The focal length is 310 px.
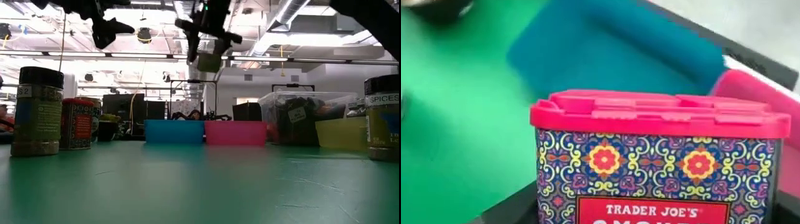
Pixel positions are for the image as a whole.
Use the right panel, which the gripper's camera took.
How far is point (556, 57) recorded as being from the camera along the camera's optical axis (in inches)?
14.68

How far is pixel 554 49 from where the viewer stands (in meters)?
0.367

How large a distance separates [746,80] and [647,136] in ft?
0.868

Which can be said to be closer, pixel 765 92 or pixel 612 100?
pixel 612 100

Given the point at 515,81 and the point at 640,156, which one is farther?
the point at 515,81

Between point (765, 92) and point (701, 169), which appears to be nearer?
point (701, 169)

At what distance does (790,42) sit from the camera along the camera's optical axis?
4.567ft

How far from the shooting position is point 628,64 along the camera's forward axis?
38.0 cm

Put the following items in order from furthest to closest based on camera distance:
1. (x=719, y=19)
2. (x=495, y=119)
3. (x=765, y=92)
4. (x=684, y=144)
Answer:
1. (x=719, y=19)
2. (x=495, y=119)
3. (x=765, y=92)
4. (x=684, y=144)

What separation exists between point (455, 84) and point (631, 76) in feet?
0.672

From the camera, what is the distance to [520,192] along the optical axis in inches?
3.51

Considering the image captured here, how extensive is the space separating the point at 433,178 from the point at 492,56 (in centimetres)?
15.4

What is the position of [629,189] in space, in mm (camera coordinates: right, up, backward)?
(7, -19, -75)

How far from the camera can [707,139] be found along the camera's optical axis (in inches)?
2.83

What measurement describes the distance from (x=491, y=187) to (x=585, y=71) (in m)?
0.167

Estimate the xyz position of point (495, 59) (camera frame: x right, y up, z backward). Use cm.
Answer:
(-12.5, 6.2, -38.6)

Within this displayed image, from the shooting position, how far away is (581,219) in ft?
0.251

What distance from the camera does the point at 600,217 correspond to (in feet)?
0.250

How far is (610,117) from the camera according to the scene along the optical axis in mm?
72

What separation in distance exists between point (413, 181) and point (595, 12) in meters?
0.274

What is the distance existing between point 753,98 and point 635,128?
278 mm

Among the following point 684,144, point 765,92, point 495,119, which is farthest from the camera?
point 495,119

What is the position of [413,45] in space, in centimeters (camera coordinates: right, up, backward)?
(-22.3, 8.0, -39.2)
